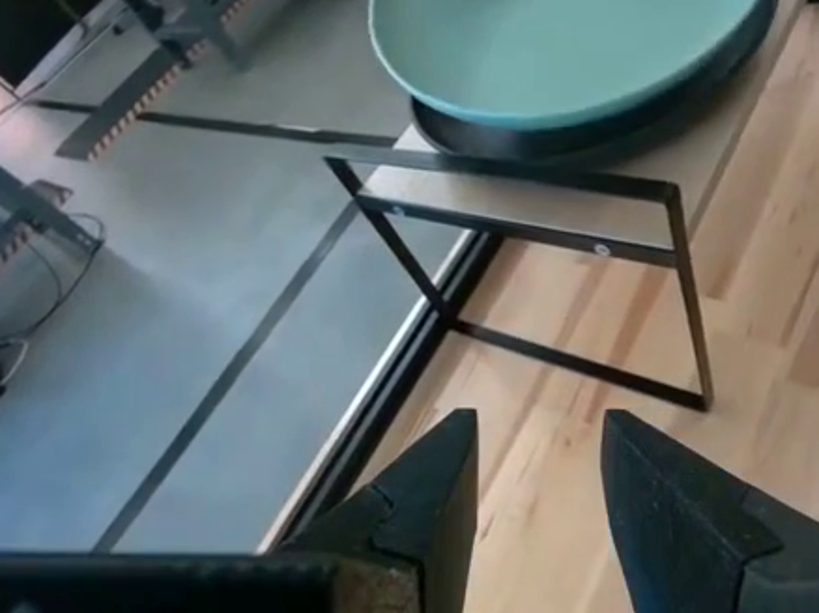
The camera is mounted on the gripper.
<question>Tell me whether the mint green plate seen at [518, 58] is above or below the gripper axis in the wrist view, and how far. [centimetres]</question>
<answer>8 up</answer>
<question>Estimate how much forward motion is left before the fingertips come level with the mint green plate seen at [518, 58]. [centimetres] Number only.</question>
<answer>25</answer>
